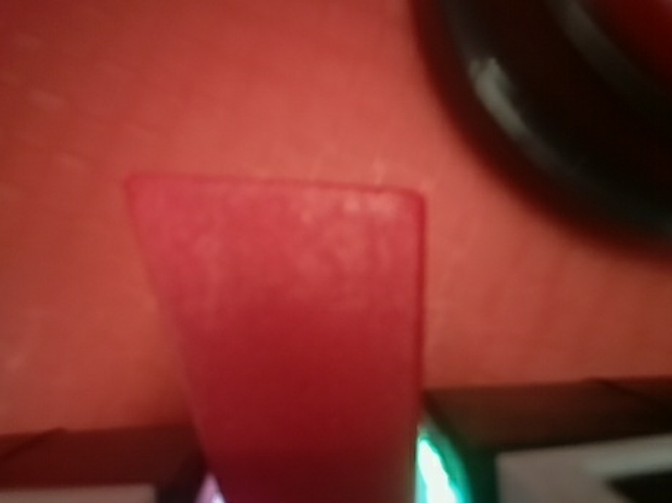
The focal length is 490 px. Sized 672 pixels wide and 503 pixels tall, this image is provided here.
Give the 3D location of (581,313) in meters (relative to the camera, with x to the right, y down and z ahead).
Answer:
(0.045, 0.011, 0.088)

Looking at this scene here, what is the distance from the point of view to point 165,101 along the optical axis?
0.09 m

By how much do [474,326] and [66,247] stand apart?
7.3 centimetres

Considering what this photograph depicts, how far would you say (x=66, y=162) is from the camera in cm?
8.5

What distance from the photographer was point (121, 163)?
86 mm

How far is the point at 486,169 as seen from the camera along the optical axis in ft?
0.30

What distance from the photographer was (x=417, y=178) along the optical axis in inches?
3.53

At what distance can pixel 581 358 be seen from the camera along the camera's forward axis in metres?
0.09

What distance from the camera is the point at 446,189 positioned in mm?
90

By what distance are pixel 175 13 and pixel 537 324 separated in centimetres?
8.8

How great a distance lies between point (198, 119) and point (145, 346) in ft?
0.14

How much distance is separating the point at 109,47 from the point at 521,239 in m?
0.08

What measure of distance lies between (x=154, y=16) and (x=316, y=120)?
0.120ft

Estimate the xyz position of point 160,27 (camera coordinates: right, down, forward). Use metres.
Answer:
(-0.033, -0.042, 0.090)

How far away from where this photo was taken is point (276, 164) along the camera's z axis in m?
0.09

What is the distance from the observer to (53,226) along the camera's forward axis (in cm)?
8.3

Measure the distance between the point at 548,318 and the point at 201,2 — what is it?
0.09 metres

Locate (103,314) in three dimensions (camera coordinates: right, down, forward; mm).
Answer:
(-40, 11, 82)
